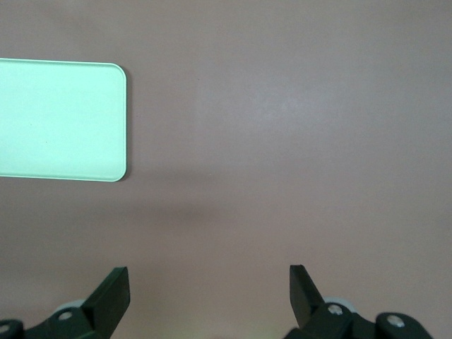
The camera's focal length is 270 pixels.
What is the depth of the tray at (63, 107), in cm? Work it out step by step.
Physical span ≈ 26.8 cm
Opposite edges: (63, 61), (63, 179)
Span in pixels = 179 − 61 = 118 px
Depth = focal length × physical span / span in pixels = 270 × 26.8 / 118 = 61.3 cm
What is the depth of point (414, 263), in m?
0.650
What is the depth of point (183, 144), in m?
0.628
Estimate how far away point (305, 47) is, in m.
0.594
